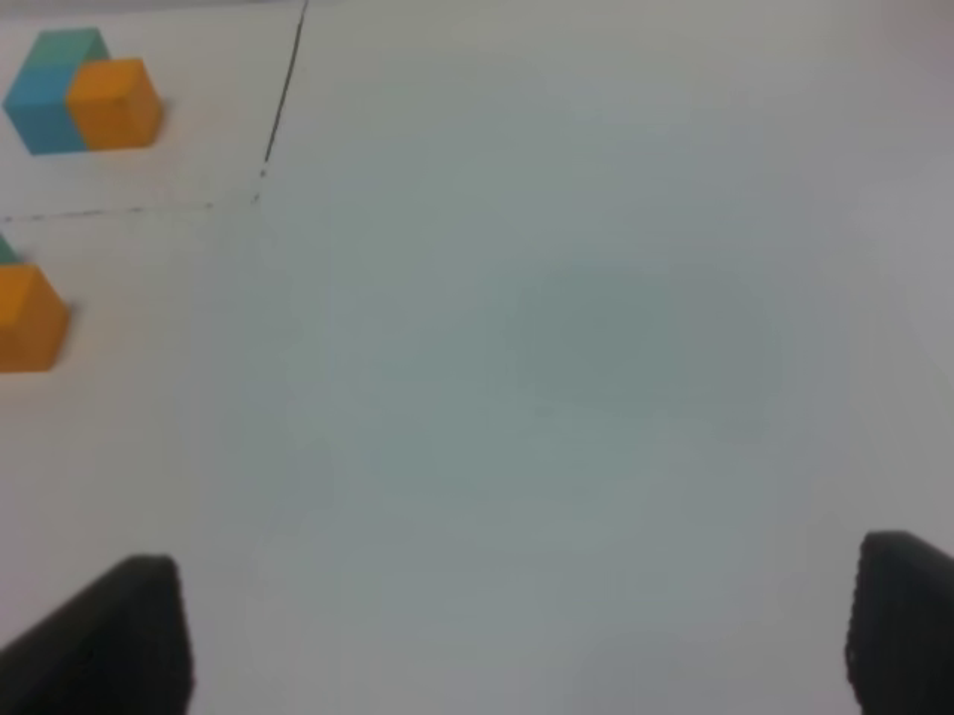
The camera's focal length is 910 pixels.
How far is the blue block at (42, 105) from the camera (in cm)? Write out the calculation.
Actual span ≈ 5.0 cm
Edges: (38, 67), (47, 152)
Apparent span = √((47 - 38)² + (152 - 67)²) = 85 px
Distance = focal length × actual span / apparent span = 910 × 5.0 / 85 = 53.5 cm
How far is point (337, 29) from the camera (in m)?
0.62
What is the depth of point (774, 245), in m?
0.48
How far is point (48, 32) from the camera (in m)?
0.58
